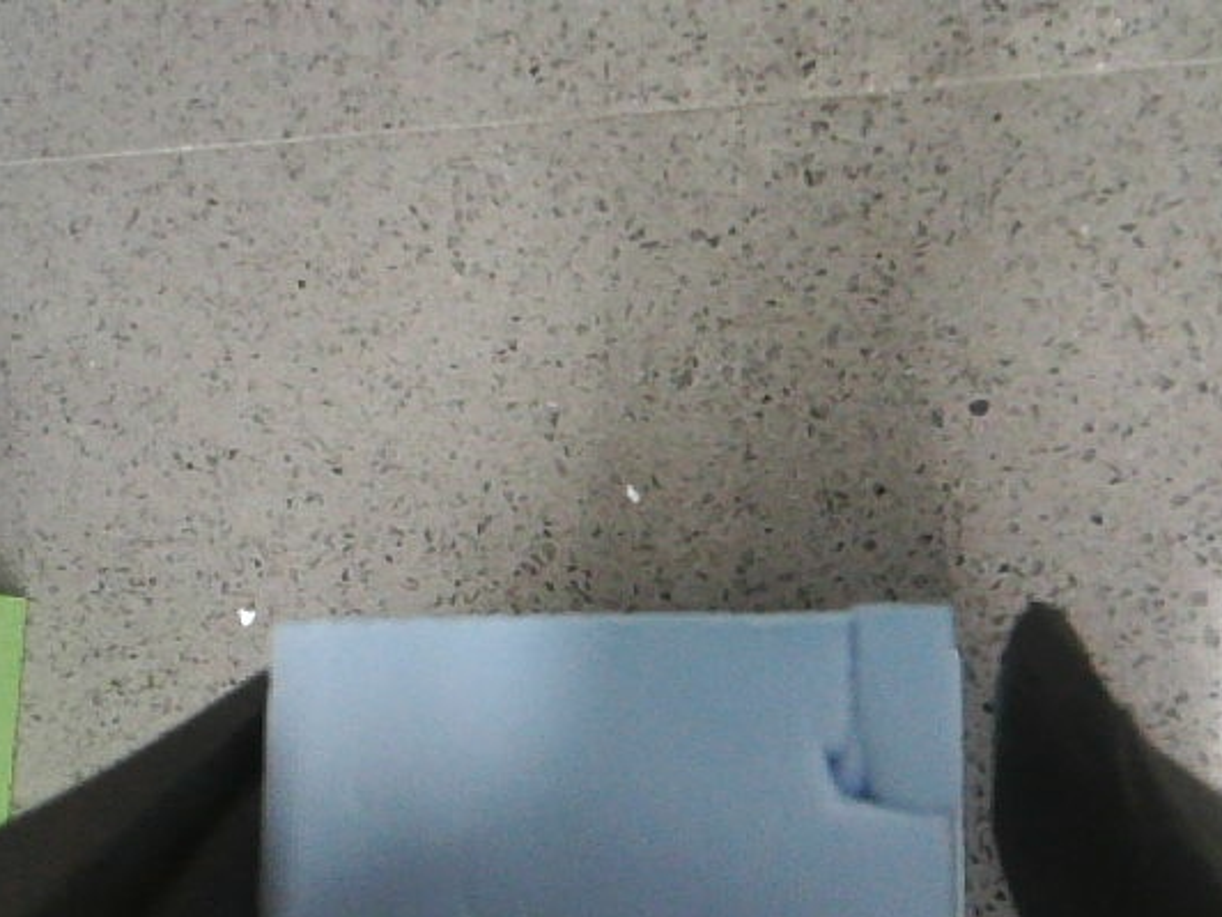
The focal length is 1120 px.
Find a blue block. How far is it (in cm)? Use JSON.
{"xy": [591, 860], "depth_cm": 8.9}
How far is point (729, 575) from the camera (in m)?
0.21
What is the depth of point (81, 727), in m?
0.26
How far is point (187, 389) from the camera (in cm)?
26.0
